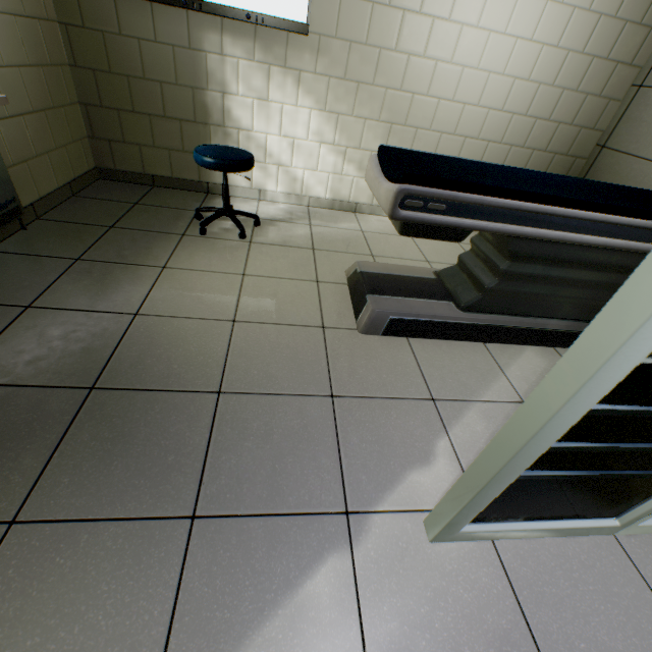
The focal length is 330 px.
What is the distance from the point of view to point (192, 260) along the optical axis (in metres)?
2.22

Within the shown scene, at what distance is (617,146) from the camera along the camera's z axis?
307 centimetres

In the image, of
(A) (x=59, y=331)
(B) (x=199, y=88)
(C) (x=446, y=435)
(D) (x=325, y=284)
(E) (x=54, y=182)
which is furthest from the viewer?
(B) (x=199, y=88)

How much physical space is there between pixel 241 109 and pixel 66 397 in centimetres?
269

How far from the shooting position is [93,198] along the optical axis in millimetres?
2738

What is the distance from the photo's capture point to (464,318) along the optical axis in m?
1.97

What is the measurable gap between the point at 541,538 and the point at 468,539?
29 cm

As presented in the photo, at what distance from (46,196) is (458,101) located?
11.4ft

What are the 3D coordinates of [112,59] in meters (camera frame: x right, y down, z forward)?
(-1.68, -2.10, 2.57)

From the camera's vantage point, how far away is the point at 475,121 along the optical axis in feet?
10.1

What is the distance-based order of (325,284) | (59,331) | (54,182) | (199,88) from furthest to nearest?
(199,88)
(54,182)
(325,284)
(59,331)

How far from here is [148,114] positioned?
2.81 meters

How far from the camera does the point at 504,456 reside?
0.77m

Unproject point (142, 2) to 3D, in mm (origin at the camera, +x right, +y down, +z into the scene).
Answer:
(-1346, -2368, 2387)

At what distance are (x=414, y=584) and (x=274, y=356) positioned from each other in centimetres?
105

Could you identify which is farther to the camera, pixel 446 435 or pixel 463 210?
pixel 463 210

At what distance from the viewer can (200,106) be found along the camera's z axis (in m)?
2.81

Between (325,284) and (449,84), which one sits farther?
(449,84)

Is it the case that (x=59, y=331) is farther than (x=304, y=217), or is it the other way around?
(x=304, y=217)

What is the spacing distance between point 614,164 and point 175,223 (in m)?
4.03

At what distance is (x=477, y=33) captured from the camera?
2660 mm

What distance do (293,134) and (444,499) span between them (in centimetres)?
311

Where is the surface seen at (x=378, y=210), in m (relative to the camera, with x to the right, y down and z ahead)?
(0.56, -1.24, 3.50)
